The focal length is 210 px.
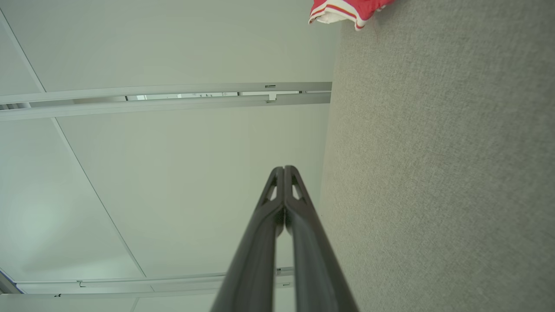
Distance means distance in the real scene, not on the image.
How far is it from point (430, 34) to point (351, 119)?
6.22 inches

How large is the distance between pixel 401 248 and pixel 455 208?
3.32 inches

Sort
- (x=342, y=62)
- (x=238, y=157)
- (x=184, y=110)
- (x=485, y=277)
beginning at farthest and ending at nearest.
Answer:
(x=238, y=157)
(x=184, y=110)
(x=342, y=62)
(x=485, y=277)

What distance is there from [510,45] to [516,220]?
0.098m

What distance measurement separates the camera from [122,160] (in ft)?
2.604

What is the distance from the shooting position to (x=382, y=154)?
237mm

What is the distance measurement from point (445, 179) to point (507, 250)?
0.056m

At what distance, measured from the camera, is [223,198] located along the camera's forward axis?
0.929 metres

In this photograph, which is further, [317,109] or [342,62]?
[317,109]

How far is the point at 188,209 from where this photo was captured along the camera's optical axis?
93.7 cm

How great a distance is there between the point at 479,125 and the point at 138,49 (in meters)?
0.807

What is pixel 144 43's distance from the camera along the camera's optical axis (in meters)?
0.633

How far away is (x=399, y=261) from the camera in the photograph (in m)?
0.219

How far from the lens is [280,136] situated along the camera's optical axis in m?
0.813

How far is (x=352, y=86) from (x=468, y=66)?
7.07 inches

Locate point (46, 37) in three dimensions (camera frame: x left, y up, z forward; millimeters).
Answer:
(696, 355, 599)

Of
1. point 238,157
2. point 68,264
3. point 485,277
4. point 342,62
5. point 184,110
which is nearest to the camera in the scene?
point 485,277

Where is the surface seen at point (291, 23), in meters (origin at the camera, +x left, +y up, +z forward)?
(-0.042, 0.394, 0.639)

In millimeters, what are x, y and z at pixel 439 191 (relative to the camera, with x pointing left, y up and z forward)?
(-126, -28, 165)

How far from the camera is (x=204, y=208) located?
94.5 cm

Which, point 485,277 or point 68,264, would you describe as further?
point 68,264

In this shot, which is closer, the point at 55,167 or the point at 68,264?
the point at 55,167

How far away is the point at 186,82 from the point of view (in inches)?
27.50
